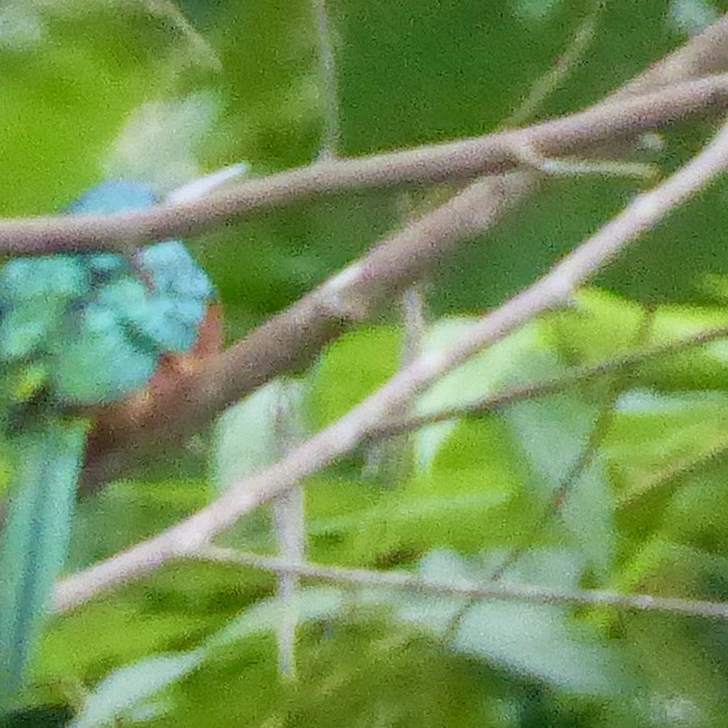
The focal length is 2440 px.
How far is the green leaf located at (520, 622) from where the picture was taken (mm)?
799 mm

